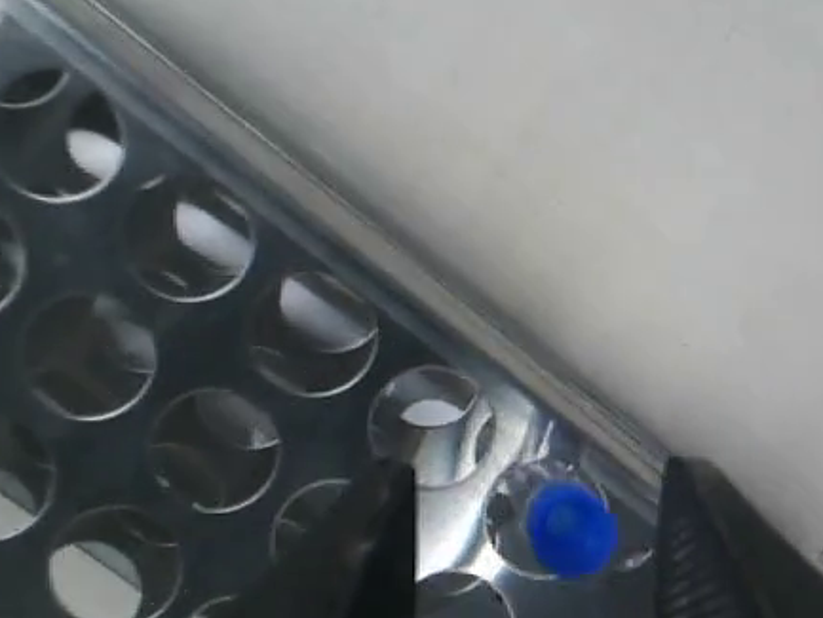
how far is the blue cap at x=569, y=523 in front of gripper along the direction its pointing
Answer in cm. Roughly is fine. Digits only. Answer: 1
